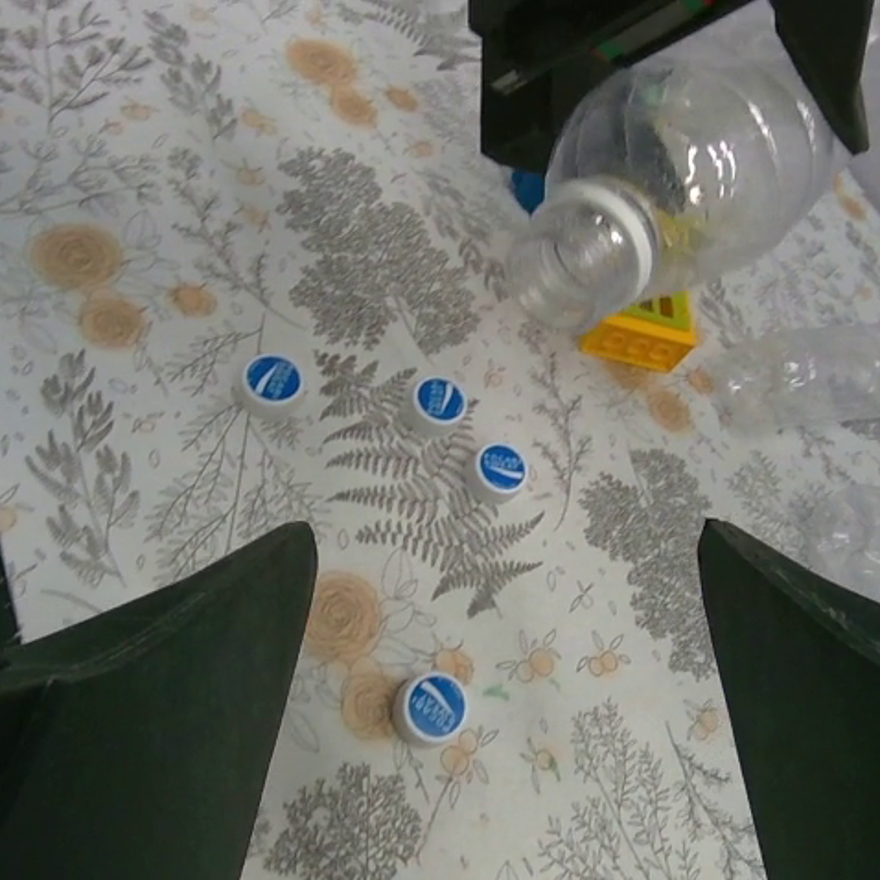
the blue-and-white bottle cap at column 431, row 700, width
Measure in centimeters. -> It's about 3.1 cm across.
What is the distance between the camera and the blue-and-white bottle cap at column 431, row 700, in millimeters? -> Maybe 301 mm.
